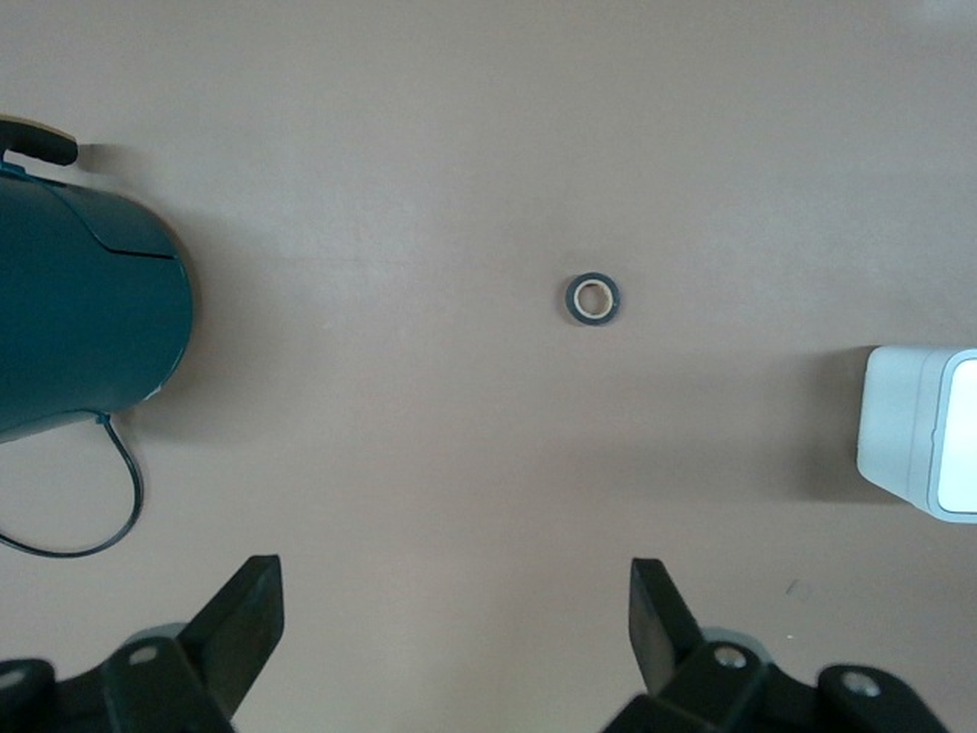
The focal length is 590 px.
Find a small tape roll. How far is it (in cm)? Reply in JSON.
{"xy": [585, 281], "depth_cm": 59.5}
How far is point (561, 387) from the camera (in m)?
0.617
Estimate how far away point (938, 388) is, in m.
0.492
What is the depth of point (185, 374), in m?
0.623
